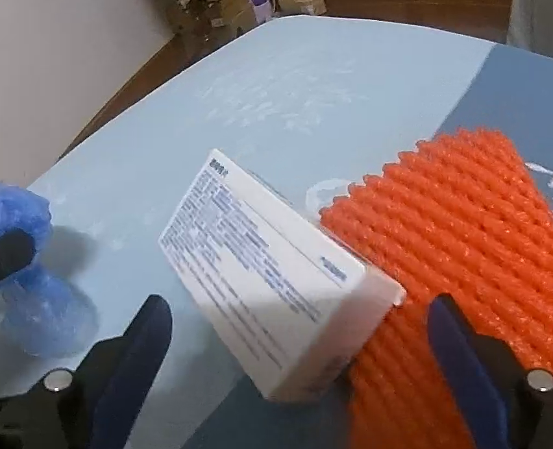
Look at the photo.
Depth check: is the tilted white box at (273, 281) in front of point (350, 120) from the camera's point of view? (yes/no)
yes
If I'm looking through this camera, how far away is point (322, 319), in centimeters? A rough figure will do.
12 cm or so.
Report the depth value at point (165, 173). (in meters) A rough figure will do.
It's 0.27 m away.
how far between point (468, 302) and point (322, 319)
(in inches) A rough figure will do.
~2 in
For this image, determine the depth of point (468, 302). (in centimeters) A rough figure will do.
11 cm, roughly.
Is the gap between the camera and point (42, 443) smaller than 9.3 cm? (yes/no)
yes
